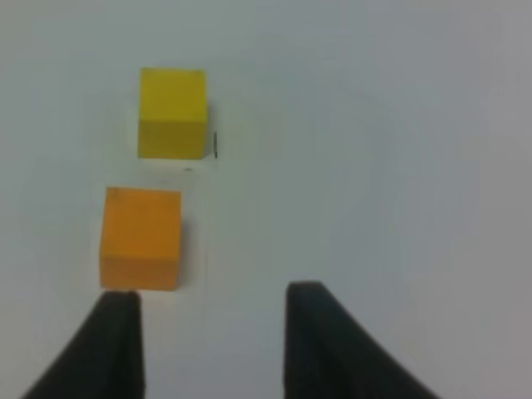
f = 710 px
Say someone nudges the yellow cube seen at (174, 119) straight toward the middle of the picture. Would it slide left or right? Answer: right
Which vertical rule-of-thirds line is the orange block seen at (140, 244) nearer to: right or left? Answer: left
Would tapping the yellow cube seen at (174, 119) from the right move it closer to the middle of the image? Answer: no
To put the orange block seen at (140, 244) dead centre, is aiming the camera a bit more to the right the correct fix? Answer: no
